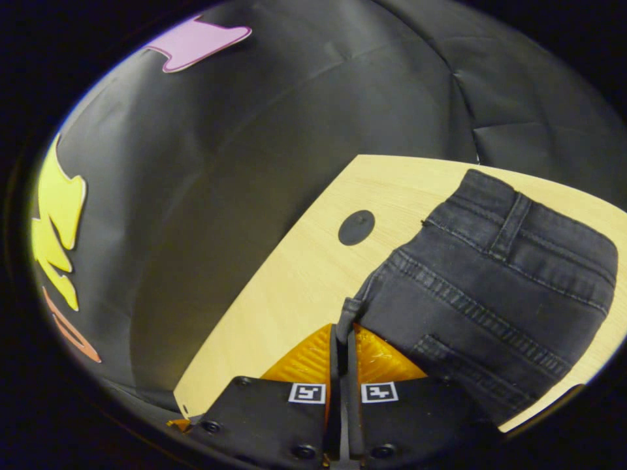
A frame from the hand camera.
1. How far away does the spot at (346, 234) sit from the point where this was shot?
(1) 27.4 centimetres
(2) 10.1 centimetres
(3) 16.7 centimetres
(1)
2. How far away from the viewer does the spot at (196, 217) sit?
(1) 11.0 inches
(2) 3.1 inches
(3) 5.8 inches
(1)
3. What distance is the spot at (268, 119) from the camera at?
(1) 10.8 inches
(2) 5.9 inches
(1)
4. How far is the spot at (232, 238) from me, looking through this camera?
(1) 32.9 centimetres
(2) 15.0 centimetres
(1)
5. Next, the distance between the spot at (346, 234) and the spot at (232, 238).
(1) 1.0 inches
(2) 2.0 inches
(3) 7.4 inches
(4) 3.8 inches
(3)
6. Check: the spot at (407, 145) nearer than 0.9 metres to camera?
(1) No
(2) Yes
(2)
